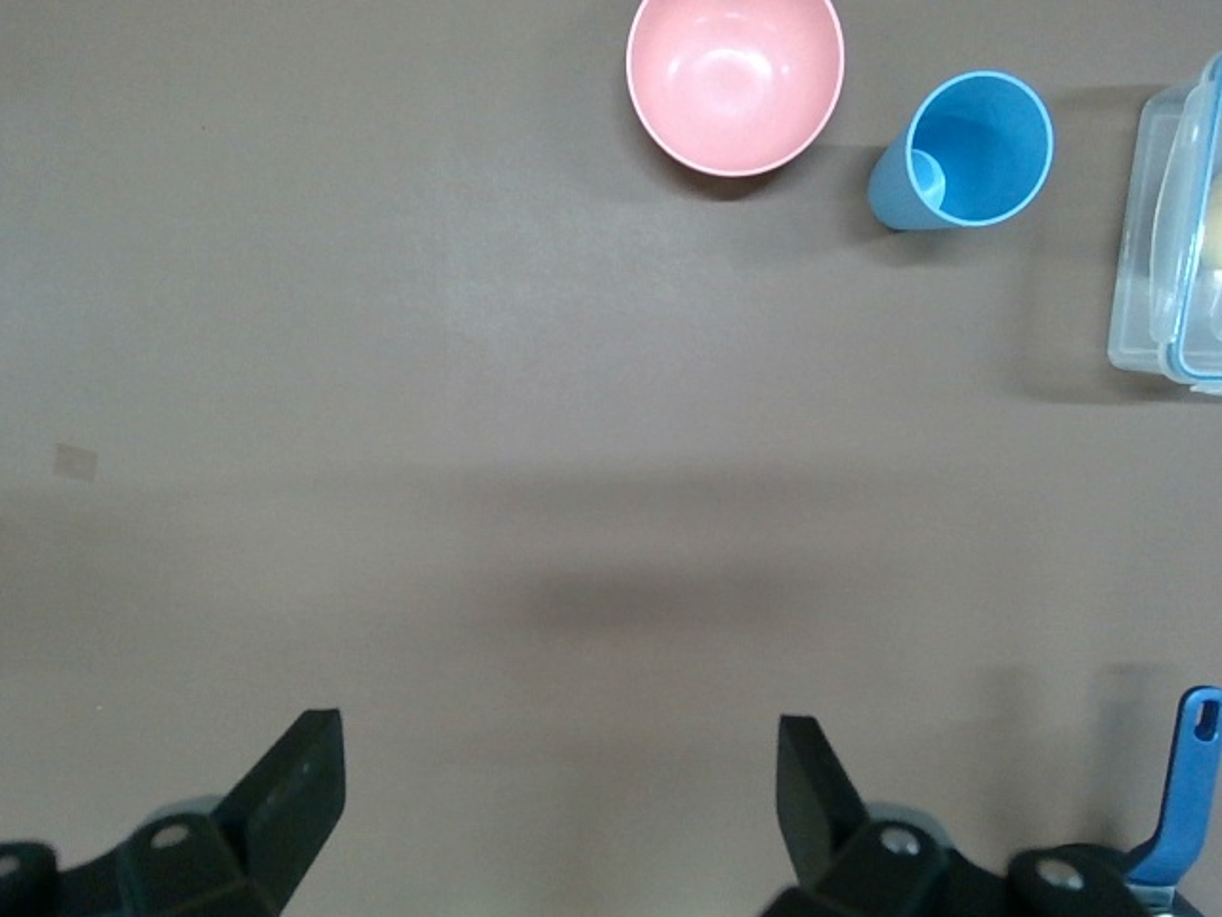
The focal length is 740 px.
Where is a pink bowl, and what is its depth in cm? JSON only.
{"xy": [736, 81], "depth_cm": 49.9}
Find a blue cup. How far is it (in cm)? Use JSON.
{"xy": [969, 163], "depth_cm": 48.6}
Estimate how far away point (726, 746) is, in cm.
57.9
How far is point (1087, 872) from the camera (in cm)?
9.4
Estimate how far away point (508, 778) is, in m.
0.582
